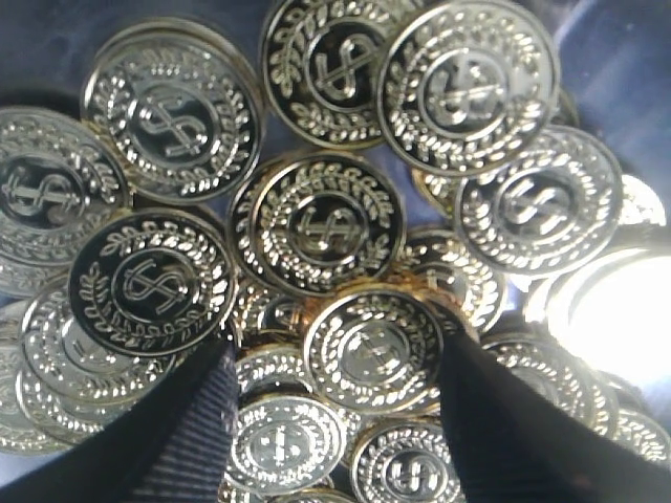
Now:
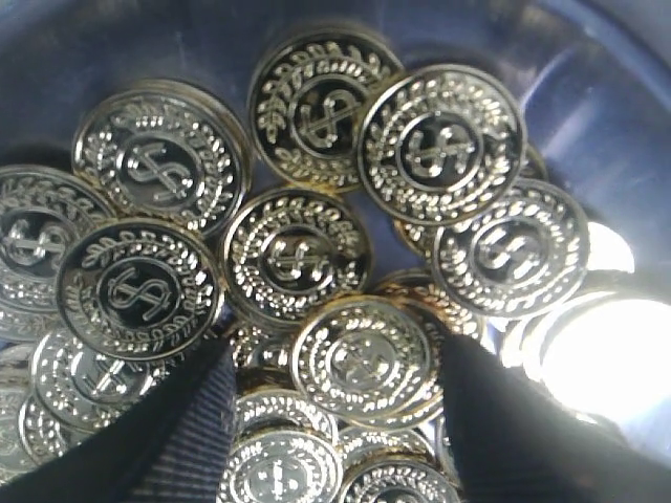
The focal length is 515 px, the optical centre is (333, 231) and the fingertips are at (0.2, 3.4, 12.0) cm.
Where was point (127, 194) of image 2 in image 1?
[137, 146]
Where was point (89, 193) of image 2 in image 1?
[97, 144]
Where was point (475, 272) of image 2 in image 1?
[499, 227]
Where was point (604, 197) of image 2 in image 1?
[638, 148]
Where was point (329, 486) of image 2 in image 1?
[332, 454]
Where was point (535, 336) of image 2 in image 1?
[562, 296]
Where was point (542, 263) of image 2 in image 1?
[571, 217]
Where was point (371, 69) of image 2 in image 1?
[390, 9]
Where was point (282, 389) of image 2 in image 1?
[293, 348]
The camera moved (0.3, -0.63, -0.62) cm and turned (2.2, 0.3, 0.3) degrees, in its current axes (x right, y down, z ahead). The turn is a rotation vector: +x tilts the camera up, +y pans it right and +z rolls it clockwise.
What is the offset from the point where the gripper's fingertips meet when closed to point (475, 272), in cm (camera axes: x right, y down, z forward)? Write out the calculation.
In image 1: (499, 227)
Lens distortion: small
Without the rotation = (499, 227) rotated by (-2.2, -0.3, -0.3) degrees = (496, 246)
Shift in y = 246 − 272 = -26 px
Pixels from centre = 246 − 231 = 15 px
Depth = (focal length × move down − pixels from centre × move ahead) ÷ shift = (515 × (-0.63) − 15 × (-0.62)) ÷ (-26) = (-324.45 − (-9.3)) ÷ (-26) = -315.15 ÷ (-26) = 12.1 cm
Right of the camera = (x − centre x) × depth ÷ focal length = (475 − 333) × 12.1 ÷ 515 = 3.3 cm
Down from the camera = (y − centre y) × depth ÷ focal length = (272 − 231) × 12.1 ÷ 515 = 1.0 cm
Offset = (right, down, depth) − fingertips = (3.3, 1.0, 12.1) − (0.2, 3.4, 12.0) = (3.1, -2.4, 0.1) cm
Is that point where the fingertips would close? no
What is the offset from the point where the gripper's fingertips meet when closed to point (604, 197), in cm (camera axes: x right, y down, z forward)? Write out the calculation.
In image 1: (638, 148)
Lens distortion: small
Without the rotation = (638, 148) rotated by (-2.2, -0.3, -0.3) degrees = (632, 167)
Shift in y = 167 − 197 = -30 px
Pixels from centre = 167 − 231 = -64 px
Depth = (focal length × move down − pixels from centre × move ahead) ÷ shift = (515 × (-0.63) − (-64) × (-0.62)) ÷ (-30) = (-324.45 − 39.68) ÷ (-30) = -364.13 ÷ (-30) = 12.1 cm
Right of the camera = (x − centre x) × depth ÷ focal length = (604 − 333) × 12.1 ÷ 515 = 6.4 cm
Down from the camera = (y − centre y) × depth ÷ focal length = (197 − 231) × 12.1 ÷ 515 = -0.8 cm
Offset = (right, down, depth) − fingertips = (6.4, -0.8, 12.1) − (0.2, 3.4, 12.0) = (6.2, -4.2, 0.1) cm
Is that point where the fingertips would close? no
